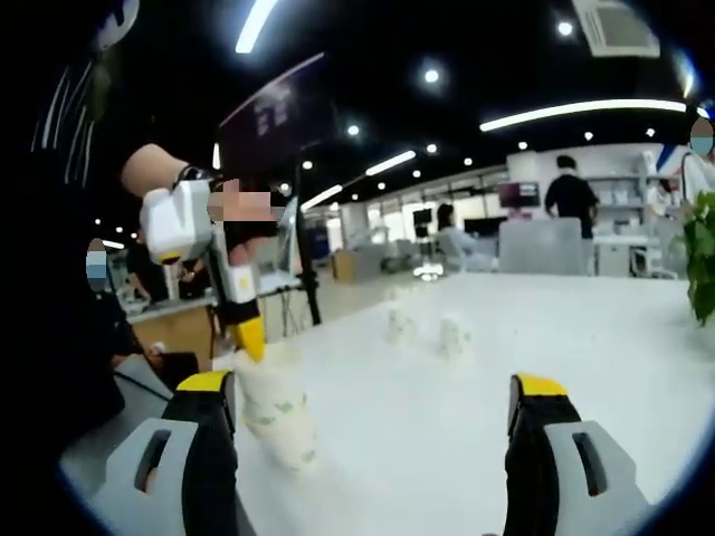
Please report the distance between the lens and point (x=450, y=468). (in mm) 175 mm
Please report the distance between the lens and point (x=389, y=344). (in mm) 526 mm
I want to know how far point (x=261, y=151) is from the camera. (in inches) 26.3 in
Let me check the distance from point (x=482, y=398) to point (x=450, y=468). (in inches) 5.2 in
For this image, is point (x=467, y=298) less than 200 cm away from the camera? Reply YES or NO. YES
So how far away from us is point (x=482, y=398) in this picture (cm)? 28.0 cm
